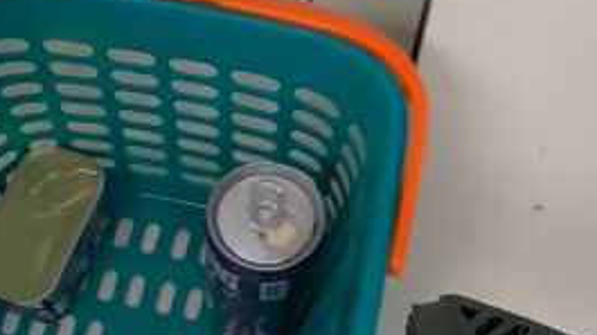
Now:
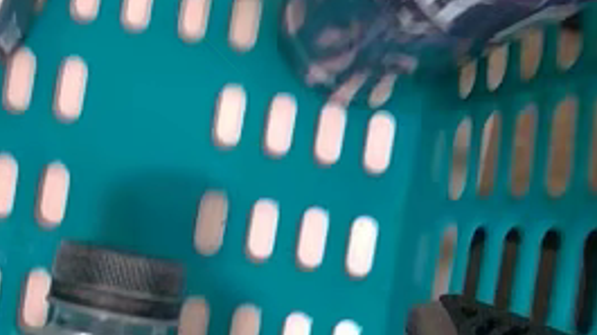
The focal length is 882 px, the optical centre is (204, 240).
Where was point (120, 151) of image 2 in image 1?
out of view
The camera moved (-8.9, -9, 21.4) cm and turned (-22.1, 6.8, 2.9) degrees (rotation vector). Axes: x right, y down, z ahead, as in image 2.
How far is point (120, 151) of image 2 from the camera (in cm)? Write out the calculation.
In image 1: out of view, so can't triangulate
Depth by eye ~ 30.3 cm
